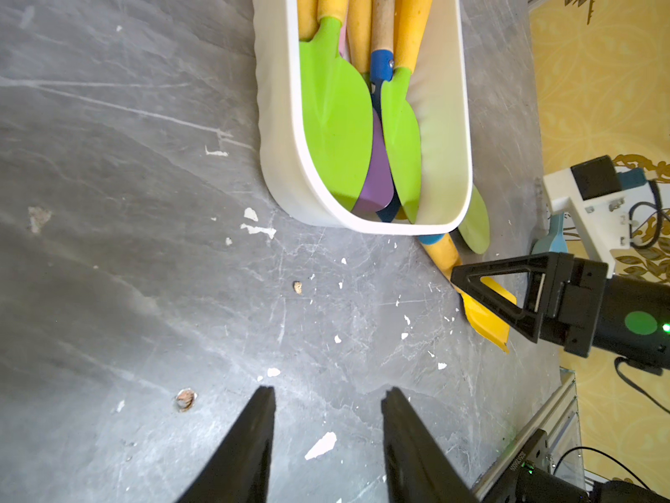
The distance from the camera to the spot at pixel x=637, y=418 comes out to 539 mm.
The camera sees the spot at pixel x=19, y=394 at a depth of 109 mm.
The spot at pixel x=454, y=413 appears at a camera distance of 312 mm.
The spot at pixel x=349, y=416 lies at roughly 218 mm from the camera.
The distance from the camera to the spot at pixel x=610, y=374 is 559 mm.
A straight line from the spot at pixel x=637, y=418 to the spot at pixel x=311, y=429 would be 679 mm long.
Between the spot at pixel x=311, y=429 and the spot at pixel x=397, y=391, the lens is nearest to the spot at pixel x=397, y=391.
